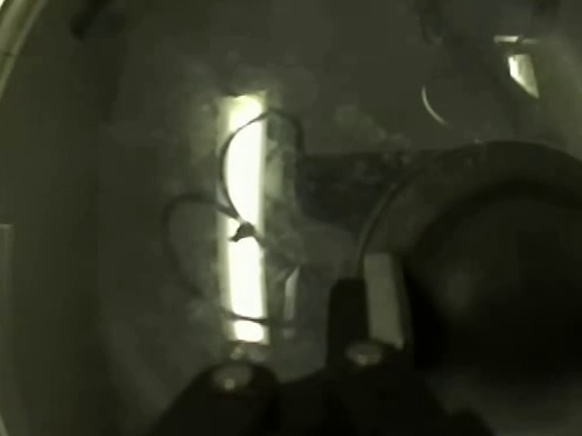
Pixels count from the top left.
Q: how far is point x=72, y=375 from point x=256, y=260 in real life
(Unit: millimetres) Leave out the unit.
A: 53
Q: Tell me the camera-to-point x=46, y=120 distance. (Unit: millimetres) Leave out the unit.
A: 207
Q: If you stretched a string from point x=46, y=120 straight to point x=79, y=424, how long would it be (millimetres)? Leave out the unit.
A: 74
